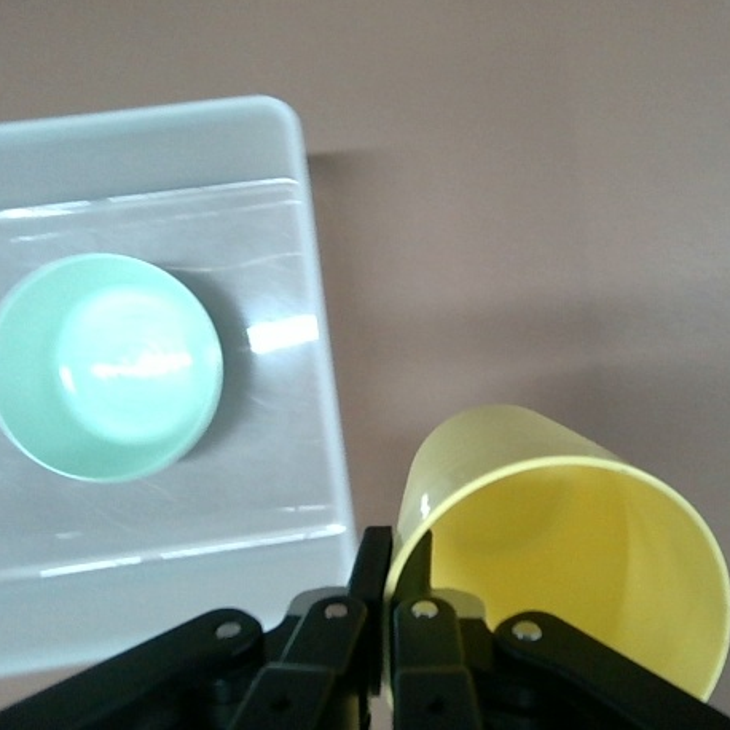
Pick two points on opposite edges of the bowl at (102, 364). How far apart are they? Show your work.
True size ~ 12.3 cm
Opposite edges: (103, 254), (103, 482)
Size in the image = 482 - 254 = 228 px
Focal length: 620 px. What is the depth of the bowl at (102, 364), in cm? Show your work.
Depth = focal length * true size / size in the image = 620 * 12.3 / 228 = 33.4 cm
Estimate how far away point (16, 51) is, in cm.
35.5
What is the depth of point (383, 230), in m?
0.373
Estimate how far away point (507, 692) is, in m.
0.108
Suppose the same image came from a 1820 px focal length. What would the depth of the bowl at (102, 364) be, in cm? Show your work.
Depth = focal length * true size / size in the image = 1820 * 12.3 / 228 = 98.2 cm
